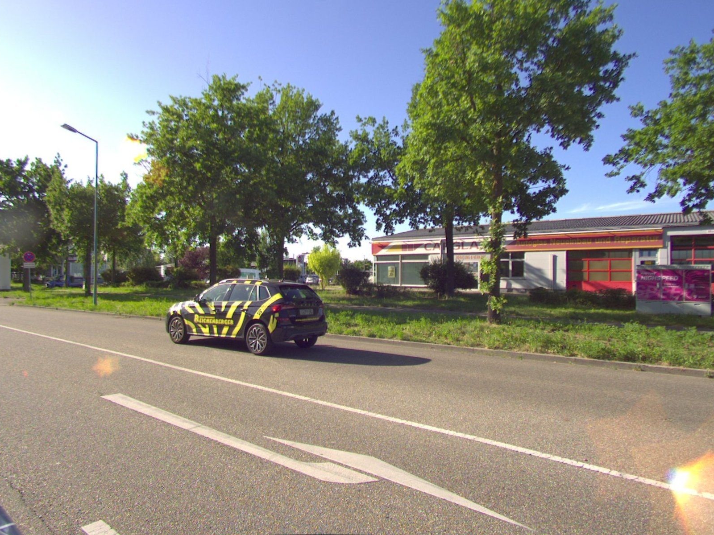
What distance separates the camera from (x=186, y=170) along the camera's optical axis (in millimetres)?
16156

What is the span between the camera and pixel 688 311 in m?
15.5

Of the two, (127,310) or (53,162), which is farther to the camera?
(53,162)

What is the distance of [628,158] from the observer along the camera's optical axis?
17.8 meters

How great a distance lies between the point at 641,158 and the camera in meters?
17.3

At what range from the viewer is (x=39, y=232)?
109 feet

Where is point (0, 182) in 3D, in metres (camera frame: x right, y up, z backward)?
(-26.72, 6.19, -31.39)

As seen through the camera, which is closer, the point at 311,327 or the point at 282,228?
the point at 311,327

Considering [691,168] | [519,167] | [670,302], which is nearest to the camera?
[519,167]

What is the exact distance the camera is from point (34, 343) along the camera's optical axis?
392 inches

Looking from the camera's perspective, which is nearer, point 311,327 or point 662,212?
point 311,327

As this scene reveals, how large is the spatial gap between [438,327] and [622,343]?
414 centimetres

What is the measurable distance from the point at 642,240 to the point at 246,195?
23.1 m

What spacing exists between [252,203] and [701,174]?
17143mm

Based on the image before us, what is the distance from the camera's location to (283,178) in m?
18.7

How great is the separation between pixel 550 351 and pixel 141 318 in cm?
1470

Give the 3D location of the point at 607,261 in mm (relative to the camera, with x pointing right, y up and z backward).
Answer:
(15143, 360, -28371)

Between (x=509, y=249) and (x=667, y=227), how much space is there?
19906 millimetres

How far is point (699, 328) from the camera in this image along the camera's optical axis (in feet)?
38.7

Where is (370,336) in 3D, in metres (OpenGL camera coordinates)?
(0.34, -1.76, -11.68)

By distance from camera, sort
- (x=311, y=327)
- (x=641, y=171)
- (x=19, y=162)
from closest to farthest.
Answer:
1. (x=311, y=327)
2. (x=641, y=171)
3. (x=19, y=162)

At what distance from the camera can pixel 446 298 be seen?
867 inches

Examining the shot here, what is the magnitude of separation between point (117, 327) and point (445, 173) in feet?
39.1
